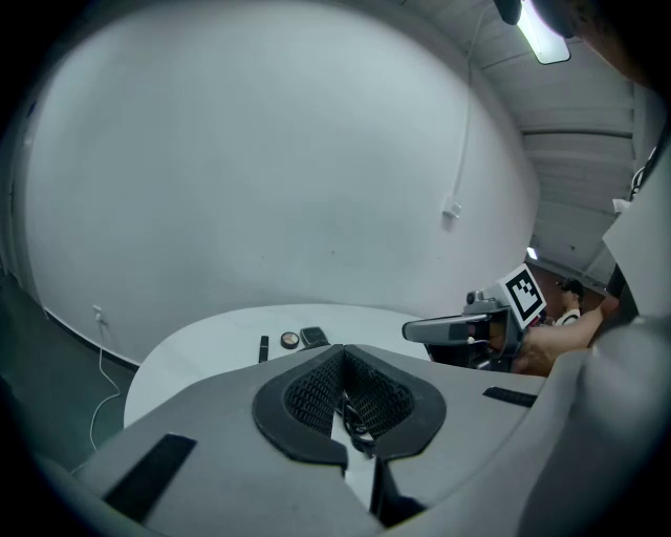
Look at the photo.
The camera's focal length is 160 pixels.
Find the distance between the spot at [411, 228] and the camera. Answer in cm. 65.4 centimeters
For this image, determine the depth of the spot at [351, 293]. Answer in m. 0.676 meters
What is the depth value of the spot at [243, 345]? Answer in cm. 33.8 centimeters
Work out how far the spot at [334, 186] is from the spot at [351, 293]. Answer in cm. 43.1 centimeters
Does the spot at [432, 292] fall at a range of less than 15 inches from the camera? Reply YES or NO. NO
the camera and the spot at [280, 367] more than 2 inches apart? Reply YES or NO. YES
